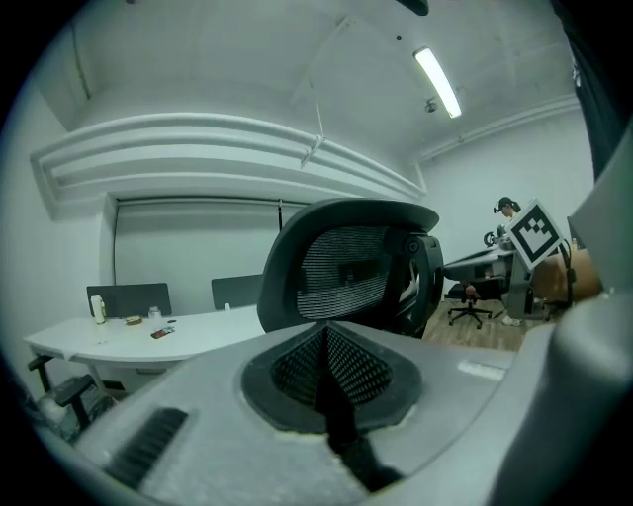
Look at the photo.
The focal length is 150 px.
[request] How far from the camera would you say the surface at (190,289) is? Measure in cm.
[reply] 104.8
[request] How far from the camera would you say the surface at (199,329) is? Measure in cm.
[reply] 63.5
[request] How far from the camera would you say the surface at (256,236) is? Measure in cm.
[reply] 141.3
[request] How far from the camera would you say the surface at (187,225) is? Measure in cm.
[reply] 107.4
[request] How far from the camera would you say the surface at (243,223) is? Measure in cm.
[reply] 135.5
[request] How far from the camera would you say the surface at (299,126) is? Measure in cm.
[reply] 145.3
